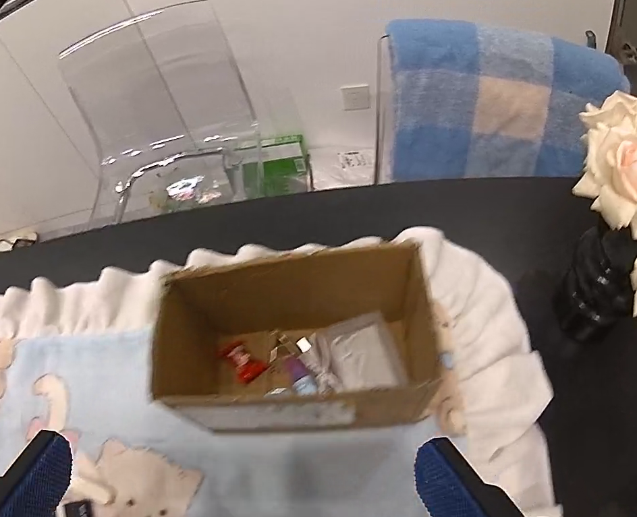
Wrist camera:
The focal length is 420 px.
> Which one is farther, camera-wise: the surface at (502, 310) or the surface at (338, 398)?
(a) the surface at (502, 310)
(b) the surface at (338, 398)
(a) the surface at (502, 310)
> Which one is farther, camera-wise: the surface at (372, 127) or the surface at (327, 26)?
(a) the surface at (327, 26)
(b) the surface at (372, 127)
(b) the surface at (372, 127)
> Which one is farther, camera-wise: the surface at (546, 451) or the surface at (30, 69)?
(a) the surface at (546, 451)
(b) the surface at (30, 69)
(b) the surface at (30, 69)
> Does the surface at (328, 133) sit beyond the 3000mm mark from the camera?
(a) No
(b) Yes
(a) No
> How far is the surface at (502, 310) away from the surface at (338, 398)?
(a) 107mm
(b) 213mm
(b) 213mm
